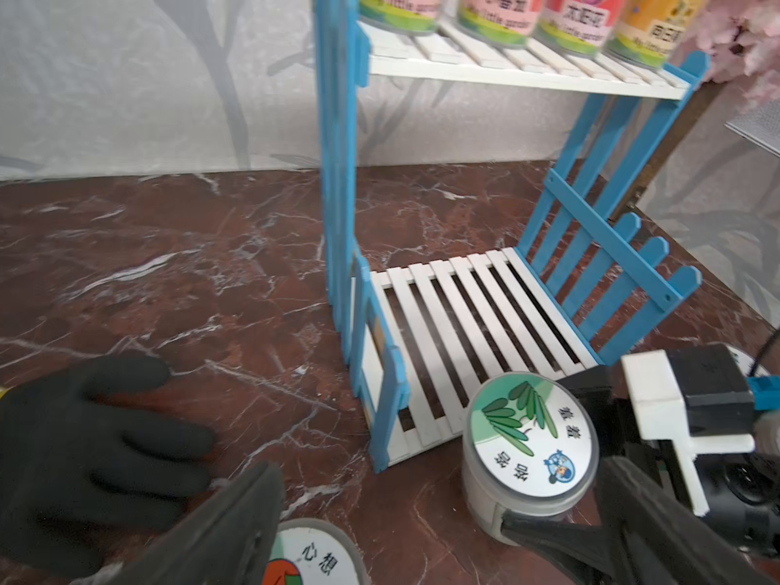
1. With respect to the gripper, is the black glove at (x=74, y=461) located on the left or on the right?
Options: left | right
left
2. If the gripper moves 23cm in the direction it points, is it still short of the black glove at (x=74, y=461), or not?
Options: No | Yes
No
